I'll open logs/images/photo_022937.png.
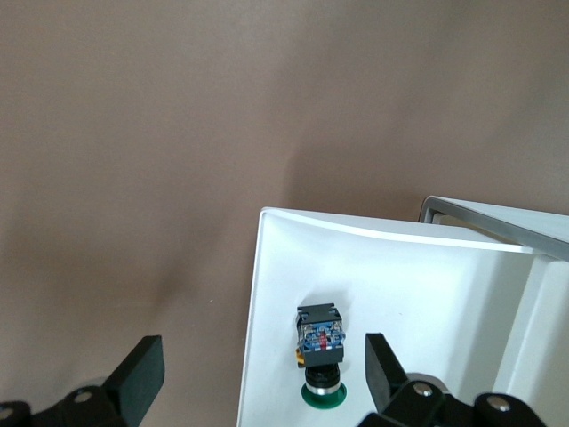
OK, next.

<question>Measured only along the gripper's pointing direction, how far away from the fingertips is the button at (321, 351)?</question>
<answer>About 0.102 metres.</answer>
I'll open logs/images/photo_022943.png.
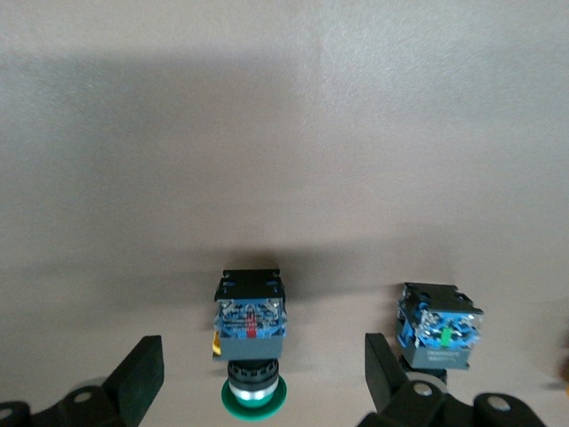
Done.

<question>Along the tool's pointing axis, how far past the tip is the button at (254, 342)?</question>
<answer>About 0.012 metres.</answer>
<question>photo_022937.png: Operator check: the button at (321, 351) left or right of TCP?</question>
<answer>Right.</answer>
